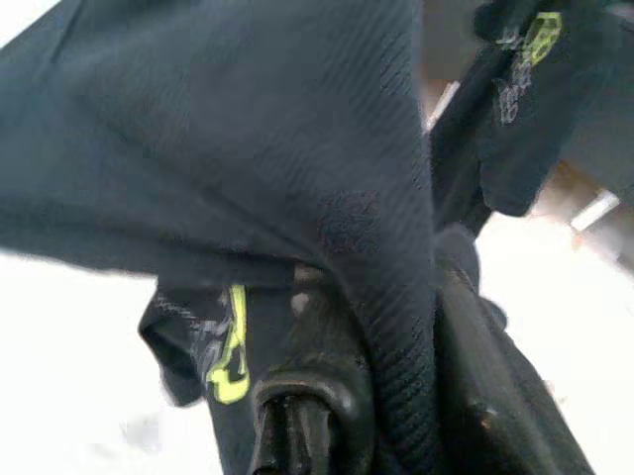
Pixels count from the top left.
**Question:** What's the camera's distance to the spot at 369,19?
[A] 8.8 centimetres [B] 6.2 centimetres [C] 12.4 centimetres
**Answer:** [B] 6.2 centimetres

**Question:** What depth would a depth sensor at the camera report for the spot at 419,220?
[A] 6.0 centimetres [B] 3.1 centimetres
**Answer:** [A] 6.0 centimetres

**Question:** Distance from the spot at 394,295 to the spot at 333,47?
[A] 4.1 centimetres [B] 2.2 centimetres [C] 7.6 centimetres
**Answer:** [A] 4.1 centimetres

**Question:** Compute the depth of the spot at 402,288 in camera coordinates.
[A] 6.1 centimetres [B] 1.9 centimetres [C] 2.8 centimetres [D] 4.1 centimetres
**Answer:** [A] 6.1 centimetres

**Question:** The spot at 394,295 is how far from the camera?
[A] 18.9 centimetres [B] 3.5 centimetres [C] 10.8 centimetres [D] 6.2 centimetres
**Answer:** [D] 6.2 centimetres

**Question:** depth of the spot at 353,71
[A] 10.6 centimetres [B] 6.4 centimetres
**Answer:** [B] 6.4 centimetres

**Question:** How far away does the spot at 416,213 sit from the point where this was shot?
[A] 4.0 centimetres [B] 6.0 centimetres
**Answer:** [B] 6.0 centimetres

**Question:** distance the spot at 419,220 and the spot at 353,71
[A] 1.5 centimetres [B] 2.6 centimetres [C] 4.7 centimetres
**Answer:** [B] 2.6 centimetres

